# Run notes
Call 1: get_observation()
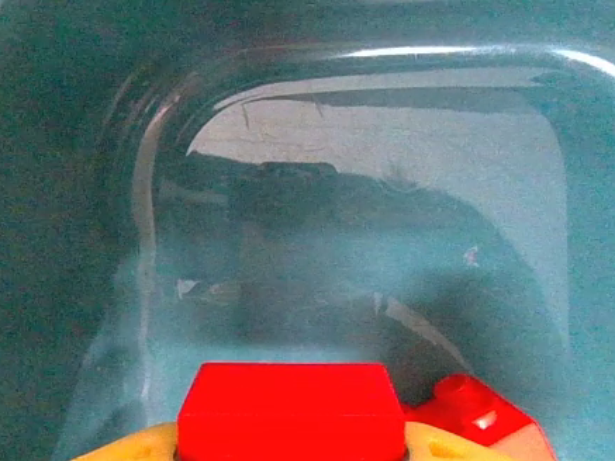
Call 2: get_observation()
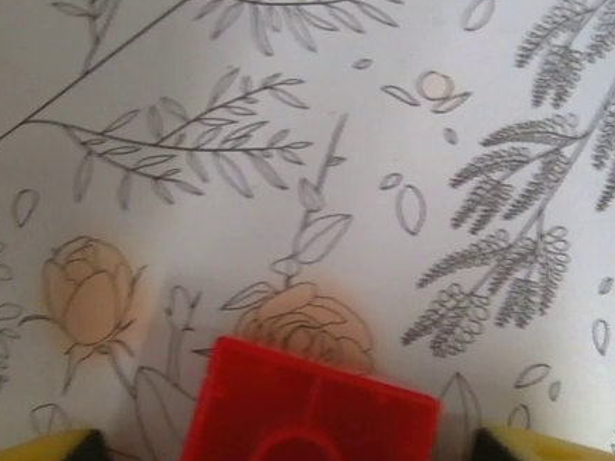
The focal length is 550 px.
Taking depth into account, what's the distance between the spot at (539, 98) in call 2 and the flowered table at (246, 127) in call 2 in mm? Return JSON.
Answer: {"answer_mm": 54}
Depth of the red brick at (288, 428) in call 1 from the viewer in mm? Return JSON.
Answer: {"answer_mm": 74}
